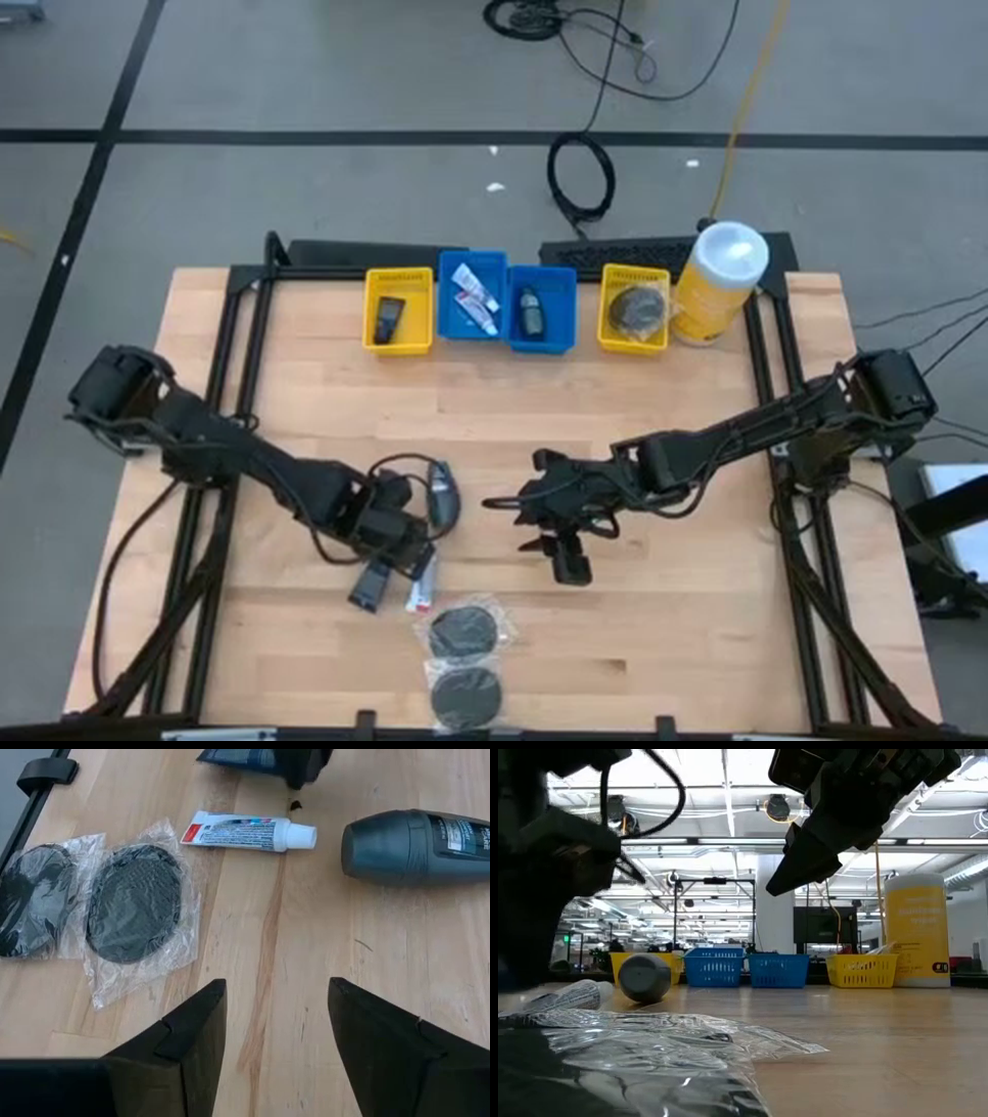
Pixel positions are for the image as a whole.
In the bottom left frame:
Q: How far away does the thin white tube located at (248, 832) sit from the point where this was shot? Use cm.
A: ~23.9 centimeters
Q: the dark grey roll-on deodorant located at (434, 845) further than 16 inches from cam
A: No
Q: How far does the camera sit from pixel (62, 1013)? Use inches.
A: ~8.8 inches
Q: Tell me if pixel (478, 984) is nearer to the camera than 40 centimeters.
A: Yes
